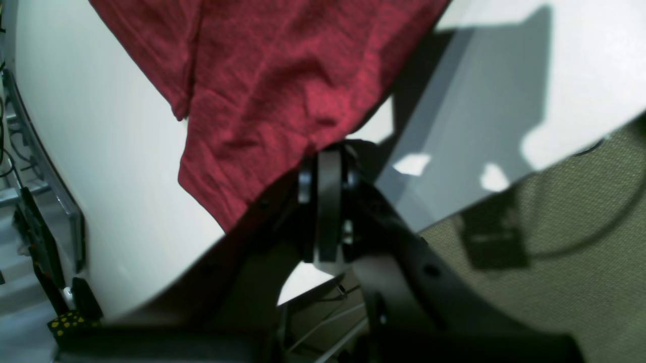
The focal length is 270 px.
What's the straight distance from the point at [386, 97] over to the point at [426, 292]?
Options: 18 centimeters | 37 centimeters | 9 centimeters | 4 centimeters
9 centimeters
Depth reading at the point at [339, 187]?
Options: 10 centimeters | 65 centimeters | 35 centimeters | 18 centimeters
10 centimeters
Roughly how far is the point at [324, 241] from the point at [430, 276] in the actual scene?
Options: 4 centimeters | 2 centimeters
4 centimeters
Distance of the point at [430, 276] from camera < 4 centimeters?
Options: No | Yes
No
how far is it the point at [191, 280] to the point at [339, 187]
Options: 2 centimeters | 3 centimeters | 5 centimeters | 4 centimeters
5 centimeters
